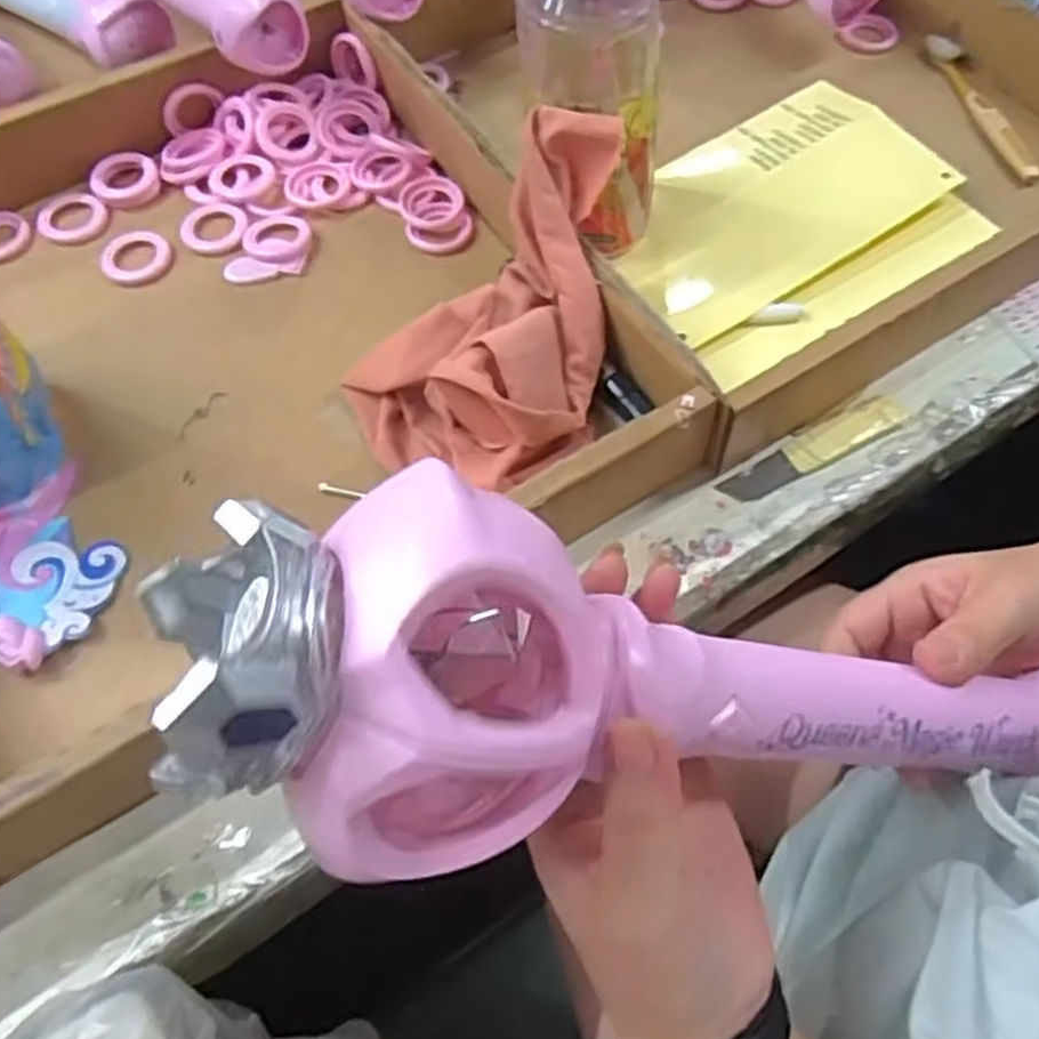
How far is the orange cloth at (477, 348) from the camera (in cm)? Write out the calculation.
Opposite edges: (621, 126), (384, 468)
Physical span ~ 19.7 cm
Apparent span = sqrt((621 - 384)**2 + (468 - 126)**2) = 416 px
Focal length ~ 910 px
Distance = focal length * physical span / apparent span = 910 * 19.7 / 416 = 43.1 cm
